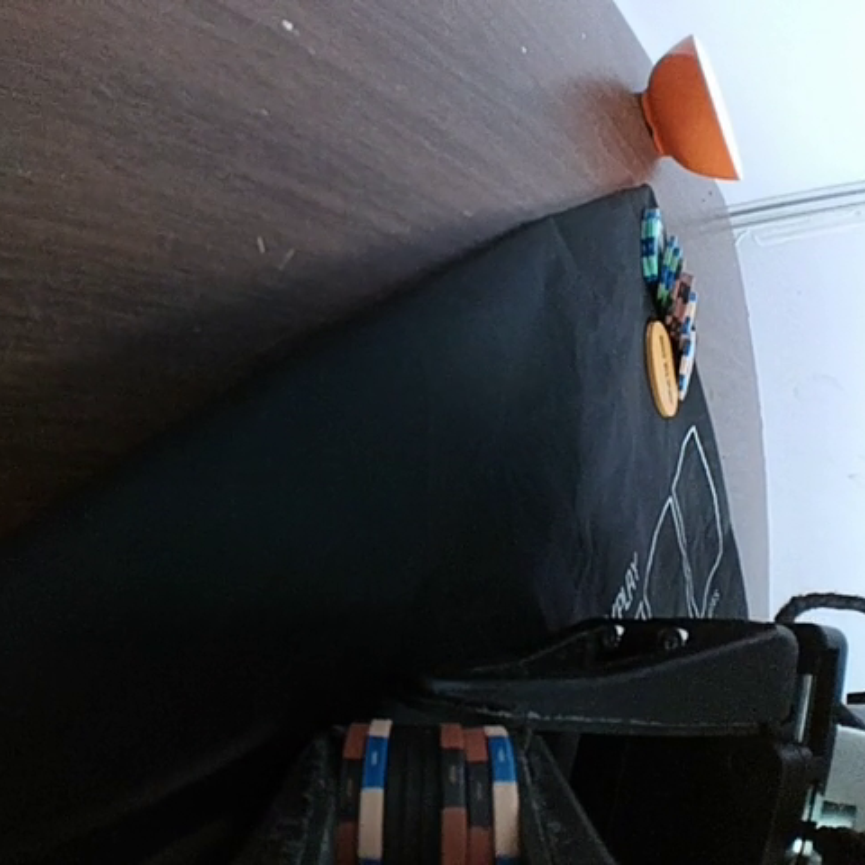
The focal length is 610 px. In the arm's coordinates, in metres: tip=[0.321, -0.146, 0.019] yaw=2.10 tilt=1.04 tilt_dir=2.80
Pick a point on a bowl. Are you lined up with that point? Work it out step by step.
Bowl: at (683, 107)
Going straight down, the gripper lands at: (424, 759)
Offset right in the picture ≈ 0.269 m
Offset up in the picture ≈ 0.320 m
Picture right, in the arm's axes = (cos(yaw), sin(yaw)) = (cos(2.10), sin(2.10)) = (-0.505, 0.863)
Picture up, in the arm's axes = (-sin(yaw), cos(yaw)) = (-0.863, -0.505)
Move = offset right × picture right + offset up × picture up = 0.269 × (-0.505, 0.863) + 0.320 × (-0.863, -0.505) = (-0.412, 0.071) m
New position = tip + move = (0.321, -0.146) + (-0.412, 0.071) = (-0.091, -0.075) m
Length of the move = √((-0.412)² + 0.071²) = 0.418 m
Lined up (within 0.02 m)? 0.418 ≥ 0.02, so no
